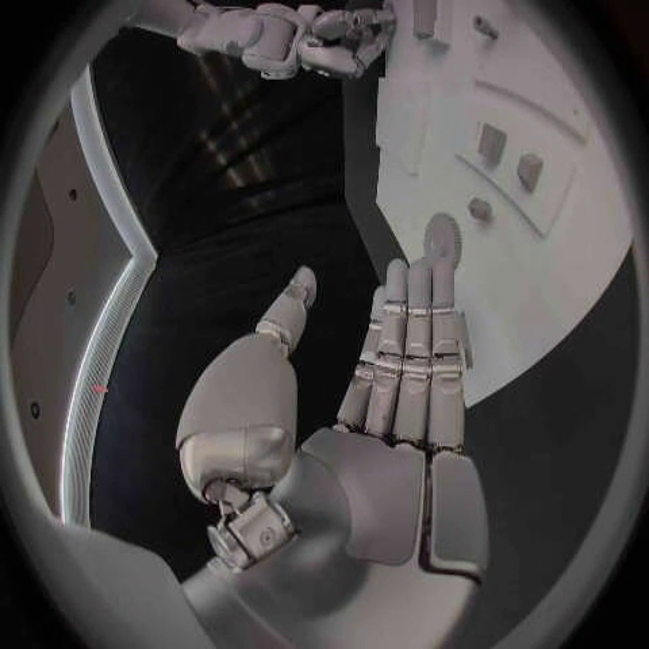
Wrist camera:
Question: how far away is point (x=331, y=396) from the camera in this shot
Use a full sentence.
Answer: The camera sees point (x=331, y=396) at a depth of 741 millimetres.

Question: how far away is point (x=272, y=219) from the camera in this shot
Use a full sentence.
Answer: The camera sees point (x=272, y=219) at a depth of 1385 millimetres.

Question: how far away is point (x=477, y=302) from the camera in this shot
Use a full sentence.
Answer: The camera sees point (x=477, y=302) at a depth of 150 millimetres.

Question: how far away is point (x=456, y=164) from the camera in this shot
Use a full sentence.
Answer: The camera sees point (x=456, y=164) at a depth of 132 millimetres.

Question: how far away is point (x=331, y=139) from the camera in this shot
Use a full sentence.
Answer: The camera sees point (x=331, y=139) at a depth of 1072 millimetres.

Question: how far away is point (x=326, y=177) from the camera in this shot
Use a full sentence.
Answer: The camera sees point (x=326, y=177) at a depth of 1274 millimetres.

